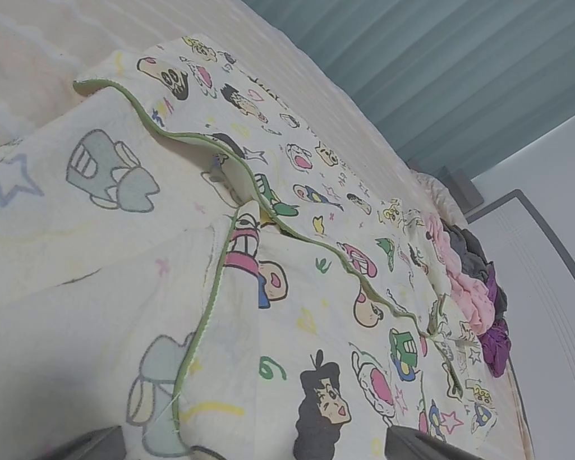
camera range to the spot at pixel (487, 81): 1362 mm
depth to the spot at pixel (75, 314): 76 mm
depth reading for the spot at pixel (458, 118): 1523 mm
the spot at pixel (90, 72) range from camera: 149 mm
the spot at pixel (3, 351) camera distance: 54 mm
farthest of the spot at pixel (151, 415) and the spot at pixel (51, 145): The spot at pixel (51, 145)
